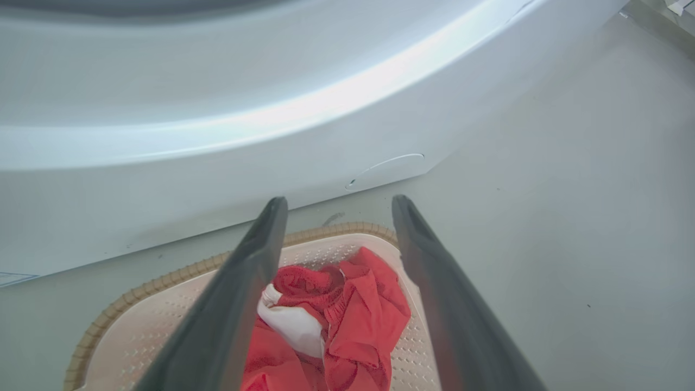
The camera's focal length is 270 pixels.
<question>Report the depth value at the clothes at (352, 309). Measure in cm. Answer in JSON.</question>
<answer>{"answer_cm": 29.1}</answer>
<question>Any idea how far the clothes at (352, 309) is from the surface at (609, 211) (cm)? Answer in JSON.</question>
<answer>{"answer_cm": 63.2}</answer>
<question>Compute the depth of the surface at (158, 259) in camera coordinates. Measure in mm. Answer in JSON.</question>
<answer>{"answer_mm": 361}</answer>
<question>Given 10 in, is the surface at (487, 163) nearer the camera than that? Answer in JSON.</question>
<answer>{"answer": false}</answer>
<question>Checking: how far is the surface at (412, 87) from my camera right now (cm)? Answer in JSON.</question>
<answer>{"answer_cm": 19.9}</answer>
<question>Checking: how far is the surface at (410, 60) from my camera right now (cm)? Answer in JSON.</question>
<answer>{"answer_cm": 19.0}</answer>
